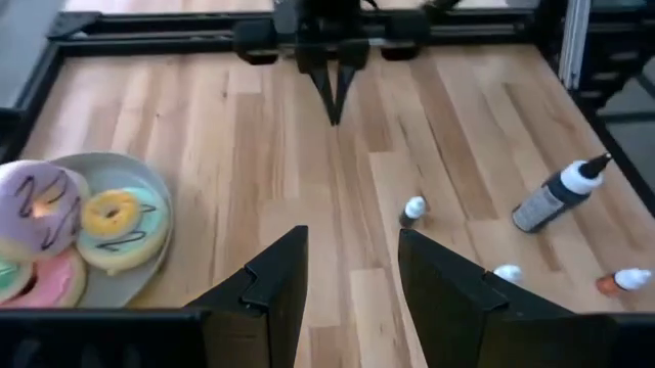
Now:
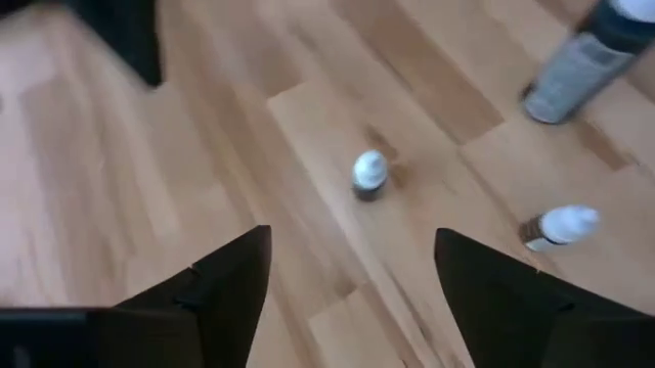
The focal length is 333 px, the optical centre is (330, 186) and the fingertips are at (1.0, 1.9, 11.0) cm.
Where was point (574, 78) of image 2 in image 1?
[539, 207]
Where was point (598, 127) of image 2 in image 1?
[551, 244]
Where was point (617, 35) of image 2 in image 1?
[559, 192]
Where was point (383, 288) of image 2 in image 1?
[396, 273]
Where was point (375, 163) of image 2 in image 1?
[420, 203]
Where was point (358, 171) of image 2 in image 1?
[408, 205]
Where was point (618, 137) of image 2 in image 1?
[561, 255]
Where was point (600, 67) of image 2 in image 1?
[551, 206]
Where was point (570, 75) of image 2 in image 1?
[537, 205]
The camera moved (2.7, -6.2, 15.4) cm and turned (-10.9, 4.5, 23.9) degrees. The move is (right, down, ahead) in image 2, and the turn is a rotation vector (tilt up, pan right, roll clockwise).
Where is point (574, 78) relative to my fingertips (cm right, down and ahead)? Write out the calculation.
In image 1: (539, 207)
Lens distortion: small
Corrected for the turn = (539, 207) rotated by (10.9, -4.5, -23.9) degrees = (488, 65)
Disparity in x = 488 - 574 = -86 px
Pixels from centre = 488 - 330 = 158 px
Depth = (focal length * move right - pixels from centre * move ahead) / disparity = (333 * 2.7 - 158 * 15.4) / (-86) = (899.1 - 2433.2) / (-86) = -1534.1 / (-86) = 17.8 cm
Right of the camera ~ 13.3 cm
Down from the camera ~ -5.9 cm
From the fingertips = (right, down, depth) - fingertips = (13.3, -5.9, 17.8) - (1.0, 1.9, 11.0) = (12.3, -7.8, 6.8) cm
Between the fingers? no
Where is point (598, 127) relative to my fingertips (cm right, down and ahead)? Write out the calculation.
In image 1: (551, 244)
Lens distortion: small
Corrected for the turn = (551, 244) rotated by (10.9, -4.5, -23.9) degrees = (509, 95)
Disparity in x = 509 - 598 = -89 px
Pixels from centre = 509 - 330 = 179 px
Depth = (focal length * move right - pixels from centre * move ahead) / disparity = (333 * 2.7 - 179 * 15.4) / (-89) = (899.1 - 2756.6) / (-89) = -1857.5 / (-89) = 20.9 cm
Right of the camera ~ 17.1 cm
Down from the camera ~ -3.8 cm
From the fingertips = (right, down, depth) - fingertips = (17.1, -3.8, 20.9) - (1.0, 1.9, 11.0) = (16.1, -5.7, 9.9) cm
Between the fingers? no
